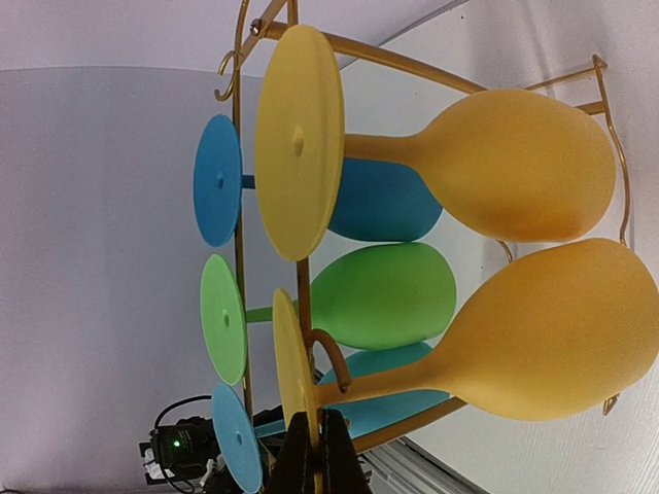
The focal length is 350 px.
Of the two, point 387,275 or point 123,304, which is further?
point 123,304

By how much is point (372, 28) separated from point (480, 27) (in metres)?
0.22

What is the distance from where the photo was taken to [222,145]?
0.590 feet

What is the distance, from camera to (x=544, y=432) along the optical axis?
1.079 feet

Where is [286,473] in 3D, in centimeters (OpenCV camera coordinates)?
(-0.7, 4.7, 6.3)

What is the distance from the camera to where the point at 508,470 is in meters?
0.37

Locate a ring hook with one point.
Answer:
[336,358]

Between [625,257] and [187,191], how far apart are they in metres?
0.76

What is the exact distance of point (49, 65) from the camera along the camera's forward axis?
542mm

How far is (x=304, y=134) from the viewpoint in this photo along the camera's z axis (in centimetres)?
10.4

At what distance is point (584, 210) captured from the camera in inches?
4.74

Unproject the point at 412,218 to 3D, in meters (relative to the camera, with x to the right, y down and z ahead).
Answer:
(0.063, -0.020, 0.243)

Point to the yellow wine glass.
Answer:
(556, 341)

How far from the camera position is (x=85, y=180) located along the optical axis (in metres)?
0.62

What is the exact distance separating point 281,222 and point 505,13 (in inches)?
17.47

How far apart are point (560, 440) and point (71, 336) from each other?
888 mm

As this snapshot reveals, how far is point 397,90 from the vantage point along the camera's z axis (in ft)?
1.79

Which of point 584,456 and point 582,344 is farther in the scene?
point 584,456
